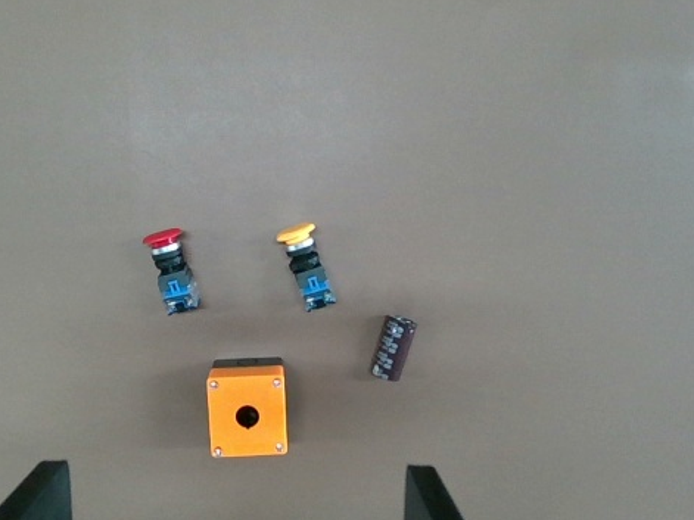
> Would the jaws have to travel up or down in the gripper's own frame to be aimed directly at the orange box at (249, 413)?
You'd move down.
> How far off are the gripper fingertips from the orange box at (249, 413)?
0.395 metres, roughly.
